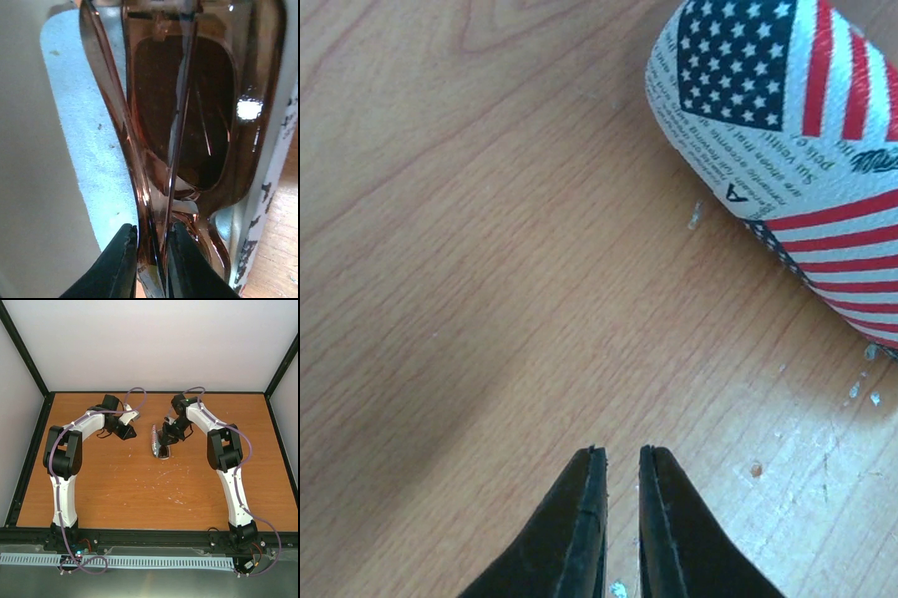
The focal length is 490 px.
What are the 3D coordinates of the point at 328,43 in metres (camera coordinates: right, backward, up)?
(-0.076, -0.139, 0.072)

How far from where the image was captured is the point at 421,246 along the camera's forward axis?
137 mm

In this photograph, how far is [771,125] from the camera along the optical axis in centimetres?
10.8

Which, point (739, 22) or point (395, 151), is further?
point (395, 151)

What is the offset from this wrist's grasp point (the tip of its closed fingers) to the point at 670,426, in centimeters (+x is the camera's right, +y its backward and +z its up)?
(1.7, -5.2, -0.4)

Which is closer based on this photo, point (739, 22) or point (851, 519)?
point (739, 22)

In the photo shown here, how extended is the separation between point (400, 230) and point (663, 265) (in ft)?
0.255

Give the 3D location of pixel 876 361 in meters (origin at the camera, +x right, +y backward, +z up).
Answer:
(0.098, -0.168, -0.022)

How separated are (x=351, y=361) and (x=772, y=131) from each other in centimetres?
11.9

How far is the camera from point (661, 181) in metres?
0.158

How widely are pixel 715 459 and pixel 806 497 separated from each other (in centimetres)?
3.5

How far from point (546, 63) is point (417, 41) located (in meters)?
0.038

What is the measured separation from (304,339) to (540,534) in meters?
0.097

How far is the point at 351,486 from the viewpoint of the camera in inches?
4.91

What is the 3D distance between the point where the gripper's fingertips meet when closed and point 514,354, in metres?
0.056

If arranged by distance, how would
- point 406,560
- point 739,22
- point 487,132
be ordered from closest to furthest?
point 739,22 → point 406,560 → point 487,132

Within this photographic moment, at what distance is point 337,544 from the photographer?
122 millimetres

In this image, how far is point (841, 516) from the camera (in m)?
0.156

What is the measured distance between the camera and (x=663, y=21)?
16.7 cm

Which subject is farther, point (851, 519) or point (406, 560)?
point (851, 519)

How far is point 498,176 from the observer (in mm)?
145

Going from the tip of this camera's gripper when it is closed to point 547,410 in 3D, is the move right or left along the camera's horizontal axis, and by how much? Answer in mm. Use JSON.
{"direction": "left", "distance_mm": 19}

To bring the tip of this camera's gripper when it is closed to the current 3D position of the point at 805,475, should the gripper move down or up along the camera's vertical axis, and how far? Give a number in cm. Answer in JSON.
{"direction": "down", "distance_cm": 2.2}

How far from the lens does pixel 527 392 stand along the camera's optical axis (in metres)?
0.138

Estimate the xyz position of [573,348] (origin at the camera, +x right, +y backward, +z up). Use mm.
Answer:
(-7, -143, -14)

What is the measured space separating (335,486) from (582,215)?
98 mm

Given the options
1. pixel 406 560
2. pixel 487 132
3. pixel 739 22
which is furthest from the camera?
pixel 487 132
